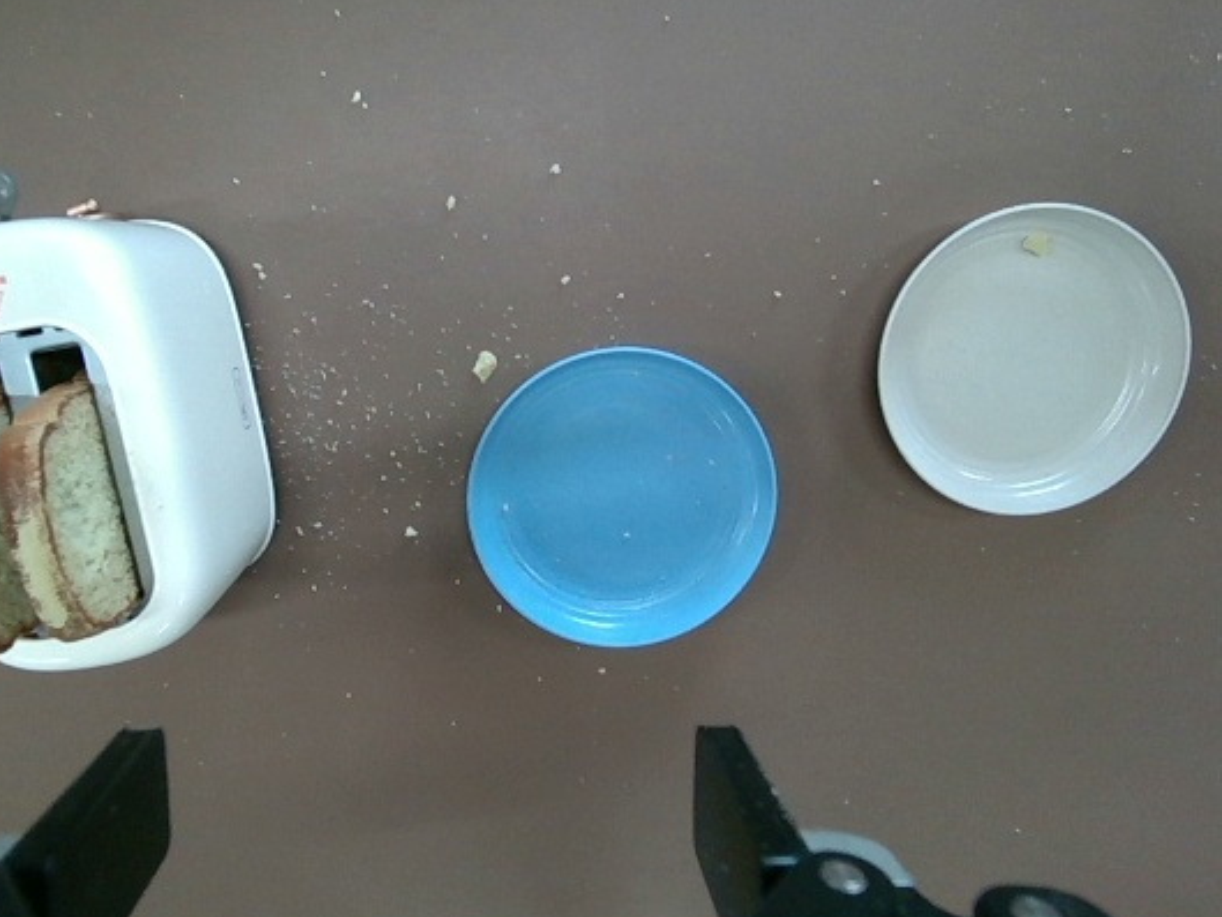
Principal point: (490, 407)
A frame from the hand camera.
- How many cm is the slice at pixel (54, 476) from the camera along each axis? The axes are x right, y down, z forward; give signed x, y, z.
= (-18.4, 2.9, 37.6)
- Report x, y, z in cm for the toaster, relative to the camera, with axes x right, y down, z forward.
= (-21.8, -4.7, 41.5)
